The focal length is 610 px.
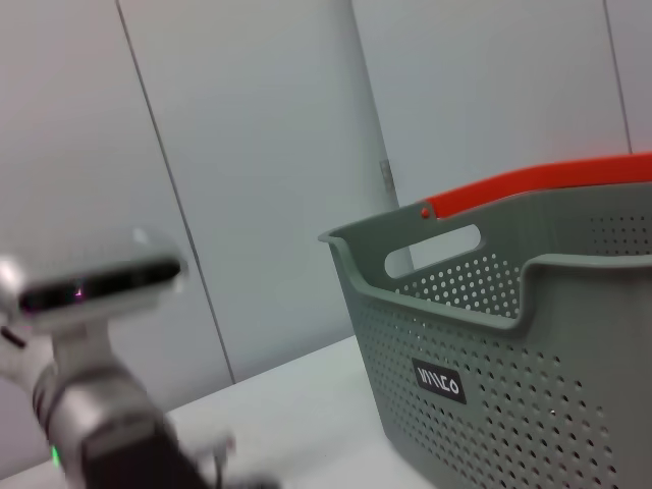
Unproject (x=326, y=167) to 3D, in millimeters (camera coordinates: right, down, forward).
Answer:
(-8, -115, 896)

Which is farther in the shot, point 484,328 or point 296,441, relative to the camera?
point 296,441

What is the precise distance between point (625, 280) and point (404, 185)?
655 mm

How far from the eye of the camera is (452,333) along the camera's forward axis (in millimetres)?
364

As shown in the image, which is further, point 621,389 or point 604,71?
point 604,71

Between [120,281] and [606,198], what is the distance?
0.418m

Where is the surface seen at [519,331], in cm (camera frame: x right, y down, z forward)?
(9.3, 4.2, 30.9)

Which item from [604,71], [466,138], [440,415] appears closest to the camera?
[440,415]

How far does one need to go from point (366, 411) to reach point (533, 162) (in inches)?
12.30

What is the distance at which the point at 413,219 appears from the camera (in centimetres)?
59.5

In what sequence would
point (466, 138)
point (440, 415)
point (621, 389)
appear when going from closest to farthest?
point (621, 389) → point (440, 415) → point (466, 138)

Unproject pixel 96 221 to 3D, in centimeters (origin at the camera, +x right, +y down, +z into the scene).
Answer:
(-29.8, -3.2, 78.4)

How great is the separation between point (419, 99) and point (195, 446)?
19.63 inches

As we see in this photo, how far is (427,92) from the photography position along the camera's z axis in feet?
2.563

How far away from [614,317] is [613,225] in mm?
335

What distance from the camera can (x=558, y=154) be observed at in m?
0.619

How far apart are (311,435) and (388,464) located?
0.359ft

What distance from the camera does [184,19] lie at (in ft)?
2.614

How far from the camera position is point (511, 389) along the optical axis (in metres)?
0.334

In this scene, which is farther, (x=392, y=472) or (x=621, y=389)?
(x=392, y=472)

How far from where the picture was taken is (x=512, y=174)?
623 mm

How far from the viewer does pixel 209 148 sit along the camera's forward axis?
0.829 metres

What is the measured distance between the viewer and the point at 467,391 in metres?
0.374
